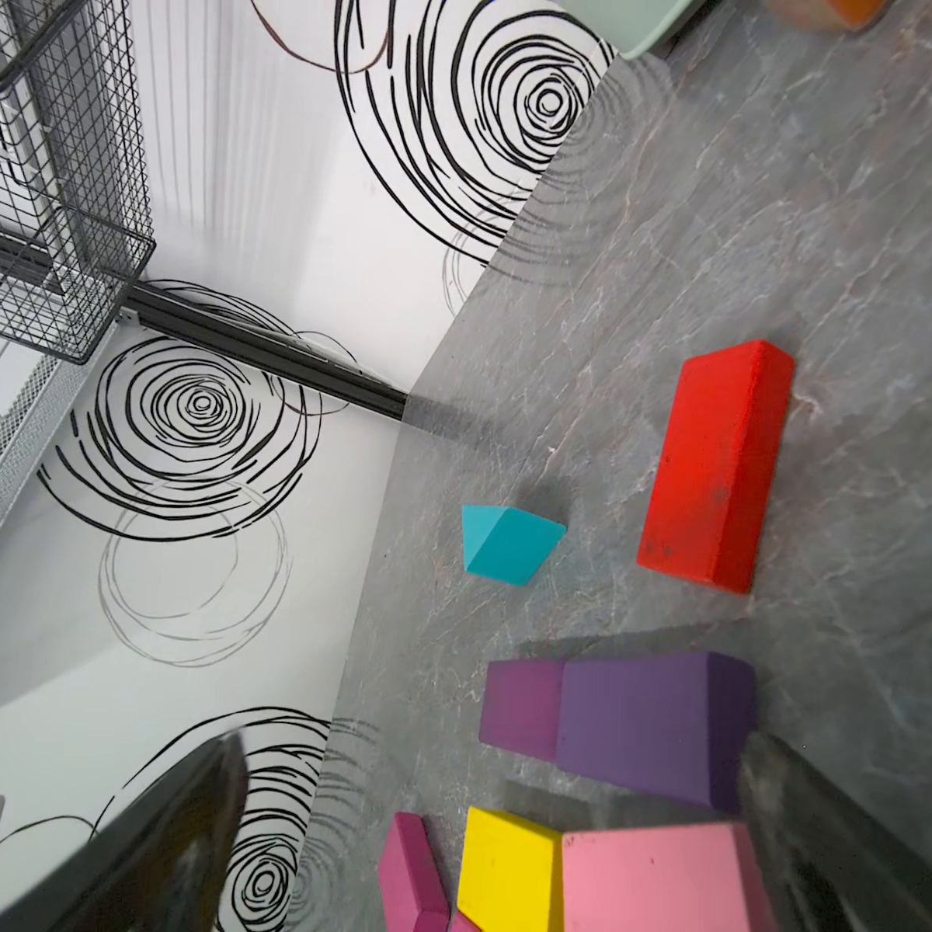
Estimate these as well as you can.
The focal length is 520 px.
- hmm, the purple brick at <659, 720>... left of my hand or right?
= right
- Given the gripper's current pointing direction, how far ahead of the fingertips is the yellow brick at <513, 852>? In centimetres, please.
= 3.3
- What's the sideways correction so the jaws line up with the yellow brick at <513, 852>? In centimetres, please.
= 0.5 right
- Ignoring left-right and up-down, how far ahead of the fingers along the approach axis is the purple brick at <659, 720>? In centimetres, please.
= 2.5
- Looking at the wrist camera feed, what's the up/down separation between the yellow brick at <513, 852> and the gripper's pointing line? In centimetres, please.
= 8.7 down
